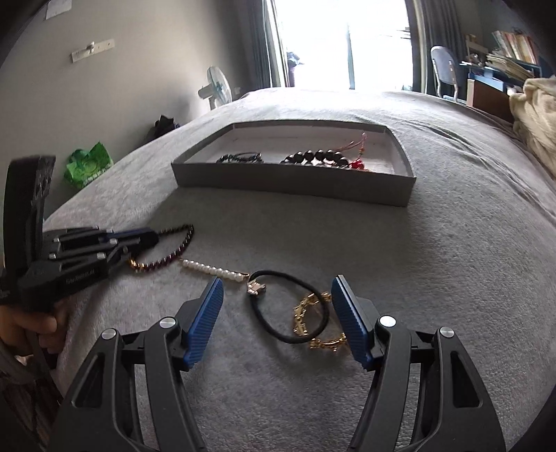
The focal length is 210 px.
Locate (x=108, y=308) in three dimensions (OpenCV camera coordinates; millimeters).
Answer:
(-131, 63, 122)

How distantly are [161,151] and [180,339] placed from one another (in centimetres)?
49.2

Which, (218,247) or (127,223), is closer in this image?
(218,247)

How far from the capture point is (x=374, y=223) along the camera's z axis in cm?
18.0

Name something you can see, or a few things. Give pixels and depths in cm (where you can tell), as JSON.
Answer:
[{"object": "black hair tie", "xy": [273, 332]}, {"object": "fan", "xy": [217, 87], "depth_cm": 149.3}, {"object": "gold chain bracelet", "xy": [305, 313]}, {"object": "pearl clip", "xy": [215, 269], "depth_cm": 15.6}, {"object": "green bag", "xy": [88, 168]}]

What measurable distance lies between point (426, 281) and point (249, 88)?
286.3 cm

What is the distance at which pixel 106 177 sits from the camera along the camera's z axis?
375 mm

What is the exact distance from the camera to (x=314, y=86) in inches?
96.82

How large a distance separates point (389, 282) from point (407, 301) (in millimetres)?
20

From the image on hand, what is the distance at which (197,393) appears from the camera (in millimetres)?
81

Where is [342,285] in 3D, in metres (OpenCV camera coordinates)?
(0.034, 0.029, 0.101)

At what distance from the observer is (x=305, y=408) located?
0.264 ft

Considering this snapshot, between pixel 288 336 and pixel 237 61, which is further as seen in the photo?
pixel 237 61

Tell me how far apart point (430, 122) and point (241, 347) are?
660 mm

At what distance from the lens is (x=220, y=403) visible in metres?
0.079

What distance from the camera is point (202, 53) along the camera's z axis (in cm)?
147.5

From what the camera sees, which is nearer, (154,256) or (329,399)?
(329,399)

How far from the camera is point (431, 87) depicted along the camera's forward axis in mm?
1361
